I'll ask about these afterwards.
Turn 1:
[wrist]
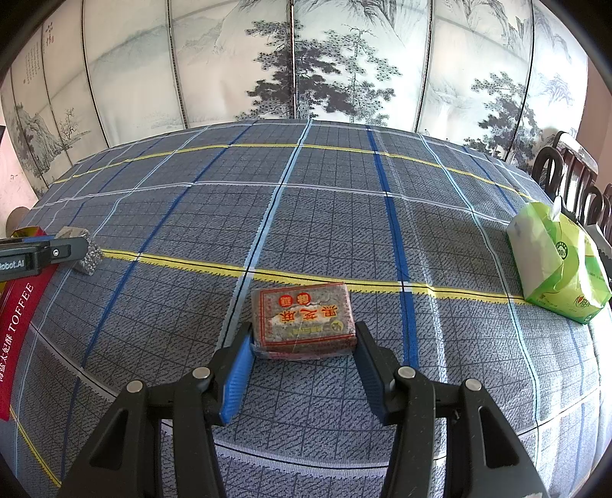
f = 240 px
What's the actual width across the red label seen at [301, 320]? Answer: 4.8 cm
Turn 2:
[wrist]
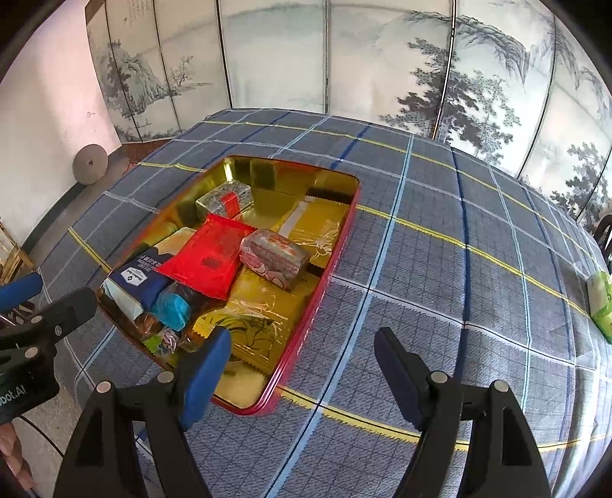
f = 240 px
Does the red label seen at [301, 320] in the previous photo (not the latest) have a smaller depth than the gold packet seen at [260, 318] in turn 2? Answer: Yes
